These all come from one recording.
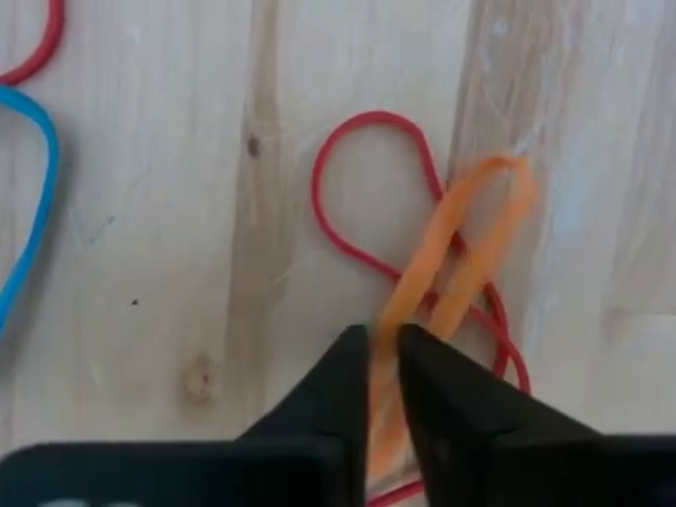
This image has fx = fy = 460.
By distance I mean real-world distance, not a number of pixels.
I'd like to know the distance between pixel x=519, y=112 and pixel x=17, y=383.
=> about 12.6cm
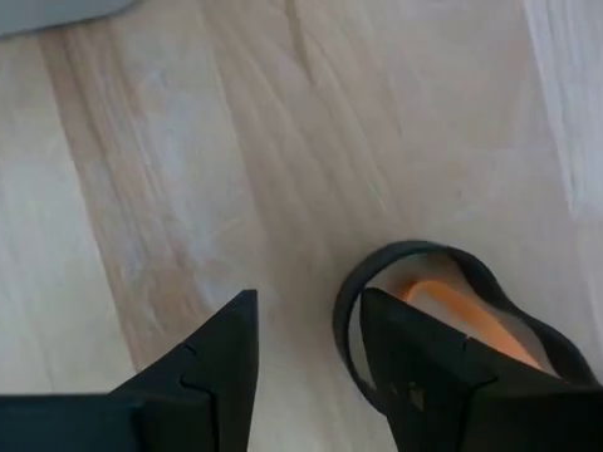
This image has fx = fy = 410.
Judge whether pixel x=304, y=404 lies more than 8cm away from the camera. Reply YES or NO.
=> YES
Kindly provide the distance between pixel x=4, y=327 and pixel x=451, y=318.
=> about 12.9cm
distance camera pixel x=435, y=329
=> about 8.1cm
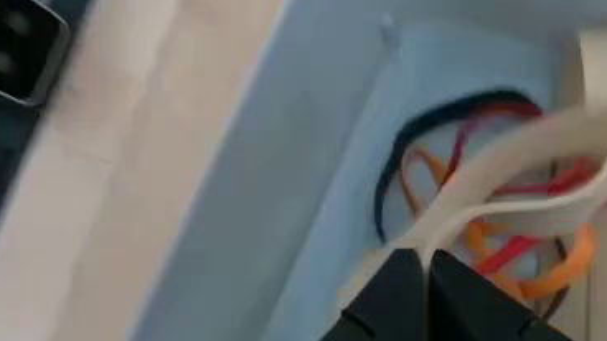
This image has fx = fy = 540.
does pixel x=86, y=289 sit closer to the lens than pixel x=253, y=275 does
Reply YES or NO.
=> NO
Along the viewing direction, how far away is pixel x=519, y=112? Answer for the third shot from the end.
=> about 10.4cm
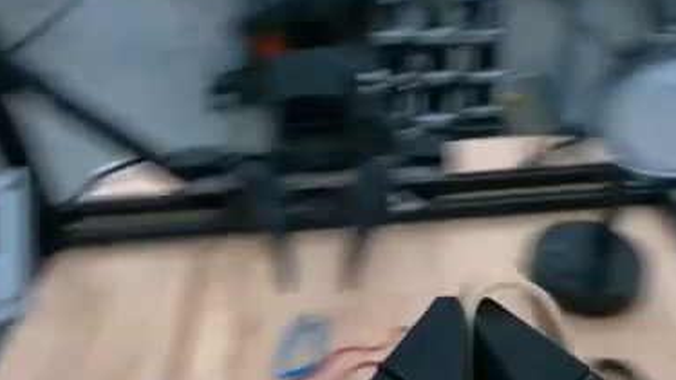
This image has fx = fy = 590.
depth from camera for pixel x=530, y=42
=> about 295.6cm
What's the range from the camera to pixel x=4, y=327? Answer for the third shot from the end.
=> about 10.6cm
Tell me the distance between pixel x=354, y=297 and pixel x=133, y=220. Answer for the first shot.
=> about 5.1cm
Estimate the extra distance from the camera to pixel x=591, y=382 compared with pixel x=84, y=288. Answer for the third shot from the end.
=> about 2.1cm
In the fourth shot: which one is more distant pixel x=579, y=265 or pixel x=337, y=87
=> pixel x=579, y=265
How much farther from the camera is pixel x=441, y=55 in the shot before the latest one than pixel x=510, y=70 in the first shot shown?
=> 10.4cm
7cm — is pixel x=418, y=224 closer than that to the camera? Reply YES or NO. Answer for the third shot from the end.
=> NO
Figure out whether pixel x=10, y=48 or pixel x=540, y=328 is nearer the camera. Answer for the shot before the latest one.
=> pixel x=540, y=328
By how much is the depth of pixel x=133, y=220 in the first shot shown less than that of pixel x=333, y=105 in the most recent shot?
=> 28.0cm
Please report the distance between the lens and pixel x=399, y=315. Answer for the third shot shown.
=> about 7.4cm
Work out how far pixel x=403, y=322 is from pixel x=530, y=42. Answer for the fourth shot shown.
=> about 270.8cm
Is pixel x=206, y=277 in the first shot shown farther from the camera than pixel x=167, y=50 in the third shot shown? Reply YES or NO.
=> NO
